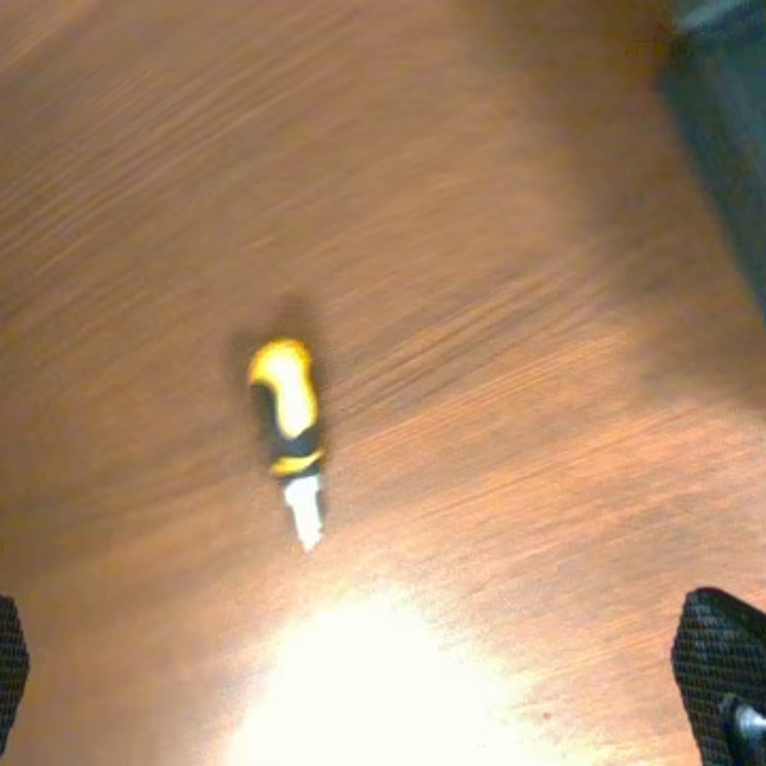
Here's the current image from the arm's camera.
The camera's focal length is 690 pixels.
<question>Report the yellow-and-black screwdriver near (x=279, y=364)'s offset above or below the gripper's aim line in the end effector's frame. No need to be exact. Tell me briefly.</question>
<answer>Go 8 cm down.</answer>
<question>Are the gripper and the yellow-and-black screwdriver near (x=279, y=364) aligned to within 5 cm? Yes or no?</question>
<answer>no</answer>
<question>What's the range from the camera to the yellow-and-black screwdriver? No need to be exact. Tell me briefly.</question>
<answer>36 cm from the camera.</answer>
